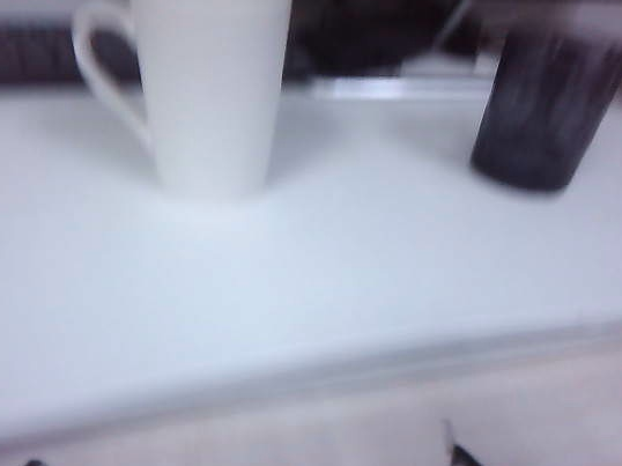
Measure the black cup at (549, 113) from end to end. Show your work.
True size ≈ 9.8 cm
Edge pixels: (528, 188), (572, 37)
Apparent size = √((572 − 528)² + (188 − 37)²) = 157 px
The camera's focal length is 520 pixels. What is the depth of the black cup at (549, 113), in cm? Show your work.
Distance = focal length × true size / apparent size = 520 × 9.8 / 157 = 32.5 cm
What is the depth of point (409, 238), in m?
0.313
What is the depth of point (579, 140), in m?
0.351
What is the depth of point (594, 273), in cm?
30.4
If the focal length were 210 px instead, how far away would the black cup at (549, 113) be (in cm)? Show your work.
Distance = focal length × true size / apparent size = 210 × 9.8 / 157 = 13.1 cm
